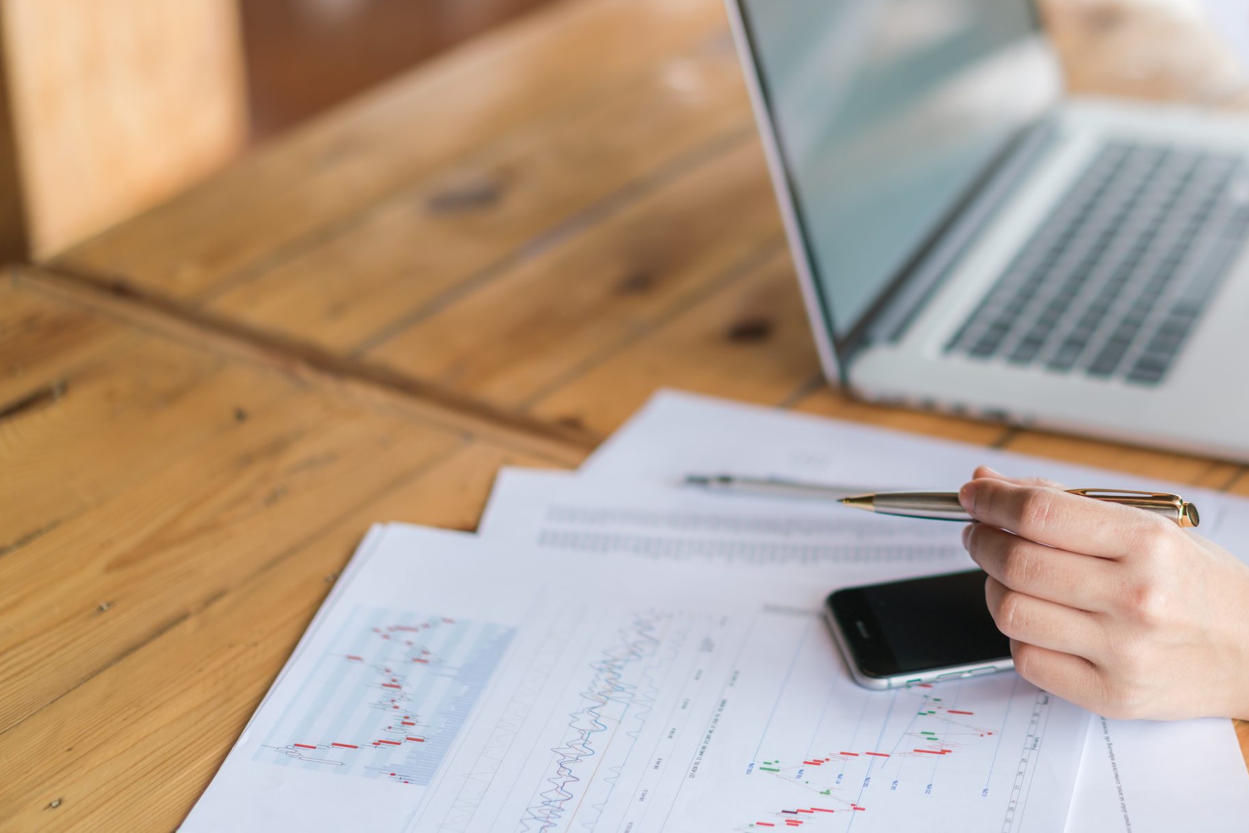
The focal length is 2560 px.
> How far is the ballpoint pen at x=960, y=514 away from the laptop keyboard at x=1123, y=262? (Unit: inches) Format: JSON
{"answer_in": 10.5}
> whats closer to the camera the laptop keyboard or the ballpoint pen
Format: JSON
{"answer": "ballpoint pen"}
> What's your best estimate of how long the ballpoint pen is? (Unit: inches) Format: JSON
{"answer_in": 5.4}
